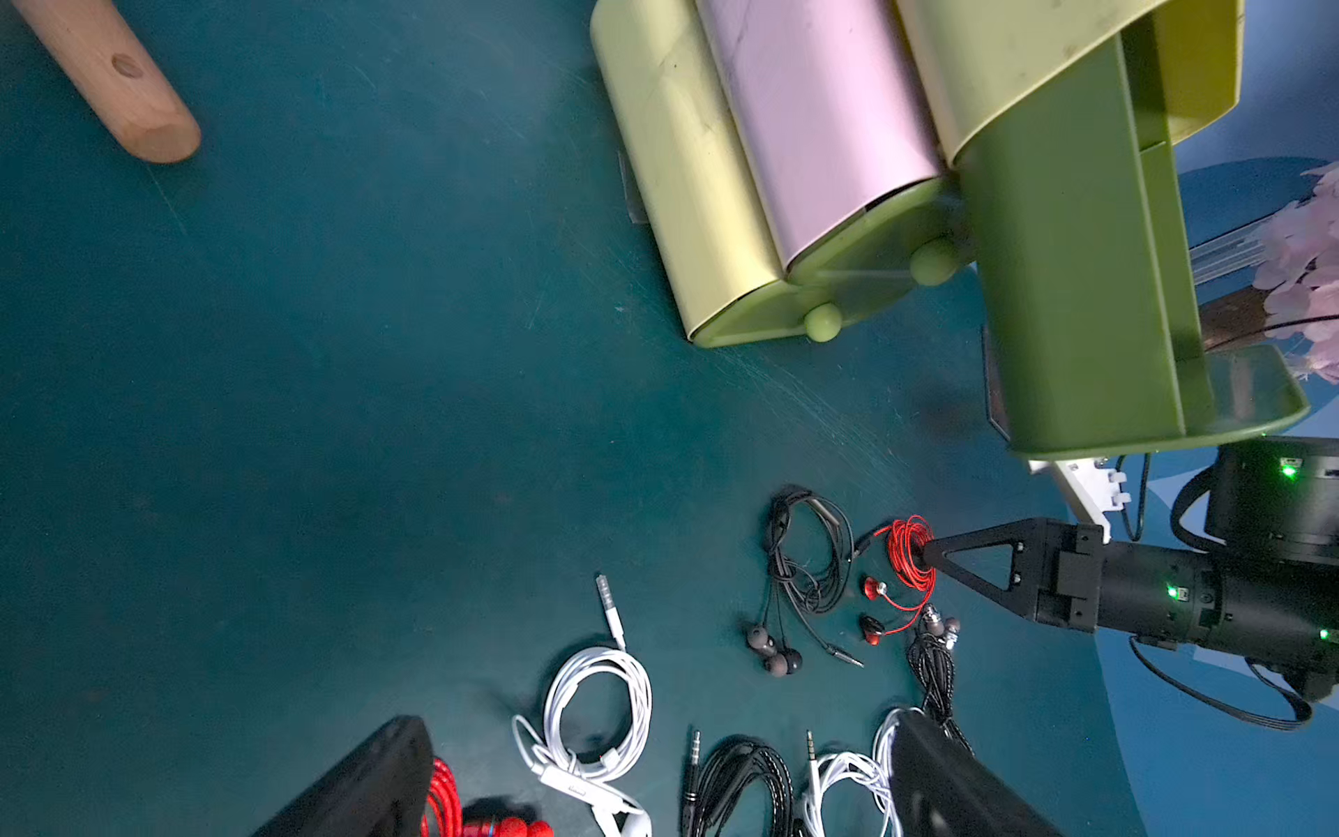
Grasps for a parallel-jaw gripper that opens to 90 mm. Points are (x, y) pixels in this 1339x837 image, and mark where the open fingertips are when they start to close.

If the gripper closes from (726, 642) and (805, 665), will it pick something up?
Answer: Yes

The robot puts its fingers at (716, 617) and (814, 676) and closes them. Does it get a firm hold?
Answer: Yes

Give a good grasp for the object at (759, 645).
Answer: [[710, 624], [818, 672]]

